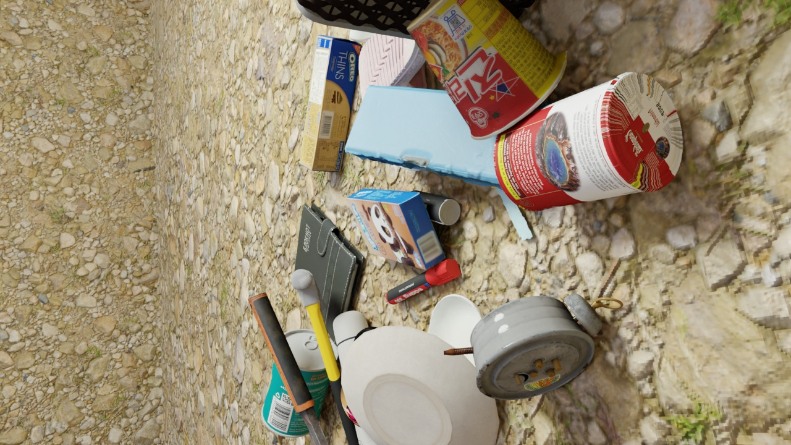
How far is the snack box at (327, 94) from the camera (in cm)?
89.9
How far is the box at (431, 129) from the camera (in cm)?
61.0
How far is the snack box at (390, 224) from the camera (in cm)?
70.9
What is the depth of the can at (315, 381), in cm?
93.3
